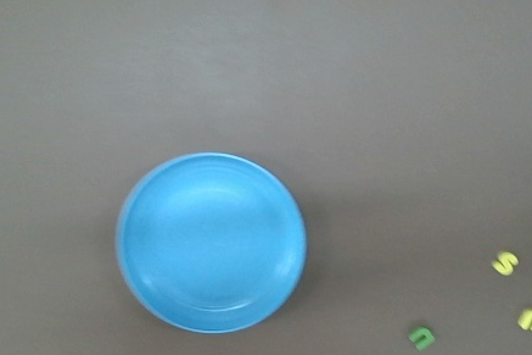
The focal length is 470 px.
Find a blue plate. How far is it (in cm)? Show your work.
Position in the image: (212, 231)
Edge pixels: (116, 242), (304, 242)
Size in the image = 304 - 116 = 188 px
Actual size ≈ 19.9 cm
Distance = focal length · actual size / size in the image = 470 · 19.9 / 188 = 49.8 cm
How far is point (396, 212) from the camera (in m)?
0.521
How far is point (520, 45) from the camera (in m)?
0.483
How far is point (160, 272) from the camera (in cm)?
52.2
